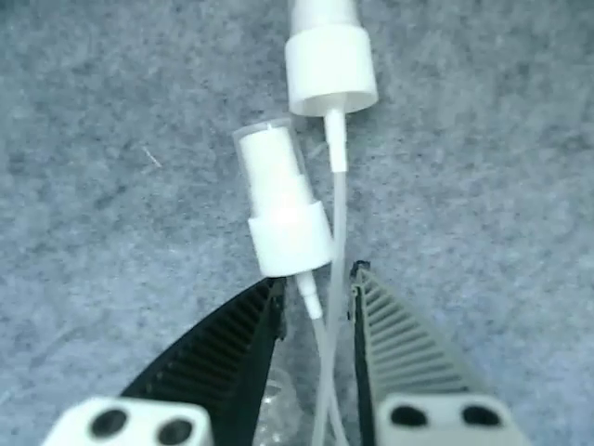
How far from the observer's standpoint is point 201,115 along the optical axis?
0.122 metres

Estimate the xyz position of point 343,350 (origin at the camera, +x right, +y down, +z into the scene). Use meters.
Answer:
(0.015, 0.042, 0.139)

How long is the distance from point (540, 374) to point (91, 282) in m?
0.151

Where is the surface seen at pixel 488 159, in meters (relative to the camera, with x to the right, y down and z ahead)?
(0.056, -0.019, 0.123)

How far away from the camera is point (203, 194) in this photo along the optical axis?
0.128m

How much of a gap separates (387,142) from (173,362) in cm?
8.2

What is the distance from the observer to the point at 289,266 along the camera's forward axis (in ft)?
0.381

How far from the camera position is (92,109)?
0.123 meters

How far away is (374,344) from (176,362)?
0.149ft

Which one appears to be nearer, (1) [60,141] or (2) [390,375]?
(2) [390,375]

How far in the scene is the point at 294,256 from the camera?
0.116m

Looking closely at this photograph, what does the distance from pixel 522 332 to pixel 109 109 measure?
0.477 feet

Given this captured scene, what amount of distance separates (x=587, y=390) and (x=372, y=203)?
0.099 m

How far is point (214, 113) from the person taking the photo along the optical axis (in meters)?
0.122

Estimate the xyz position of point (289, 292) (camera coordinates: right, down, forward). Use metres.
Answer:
(-0.003, 0.022, 0.134)

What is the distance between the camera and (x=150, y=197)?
5.06 inches

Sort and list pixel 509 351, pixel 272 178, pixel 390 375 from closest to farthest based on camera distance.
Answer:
pixel 390 375
pixel 272 178
pixel 509 351

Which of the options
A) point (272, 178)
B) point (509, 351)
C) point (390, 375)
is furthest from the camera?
point (509, 351)

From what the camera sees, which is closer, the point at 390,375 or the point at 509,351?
the point at 390,375

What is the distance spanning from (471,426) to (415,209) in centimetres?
6.8

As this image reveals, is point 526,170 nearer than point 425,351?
No

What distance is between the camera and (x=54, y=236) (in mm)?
132

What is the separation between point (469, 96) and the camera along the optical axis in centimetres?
11.9
